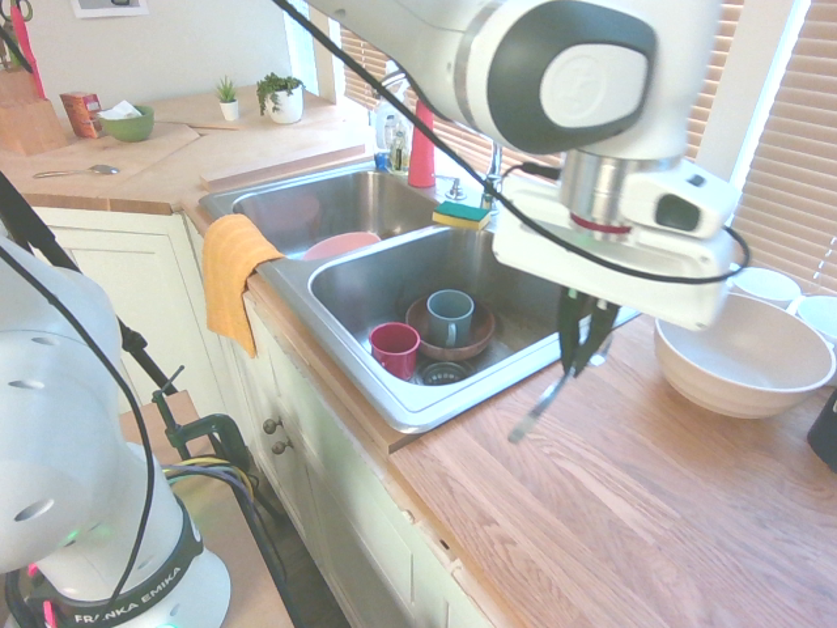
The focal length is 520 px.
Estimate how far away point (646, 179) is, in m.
0.37
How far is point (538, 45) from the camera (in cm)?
29.3
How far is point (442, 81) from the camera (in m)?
0.37
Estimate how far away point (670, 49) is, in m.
0.33
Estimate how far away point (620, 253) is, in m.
0.42
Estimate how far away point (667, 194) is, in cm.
36.4
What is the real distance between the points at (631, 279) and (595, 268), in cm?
3.1
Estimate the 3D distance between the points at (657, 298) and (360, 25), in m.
0.30
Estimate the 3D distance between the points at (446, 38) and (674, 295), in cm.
25.6
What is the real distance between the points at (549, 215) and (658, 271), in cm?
10.2
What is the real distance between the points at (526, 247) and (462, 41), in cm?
19.8
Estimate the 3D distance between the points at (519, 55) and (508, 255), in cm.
22.7
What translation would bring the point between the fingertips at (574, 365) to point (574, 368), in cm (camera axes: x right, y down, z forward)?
-0.4, 0.1, -1.3
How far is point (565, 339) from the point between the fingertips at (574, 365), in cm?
3.6
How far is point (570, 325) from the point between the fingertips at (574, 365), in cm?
5.3
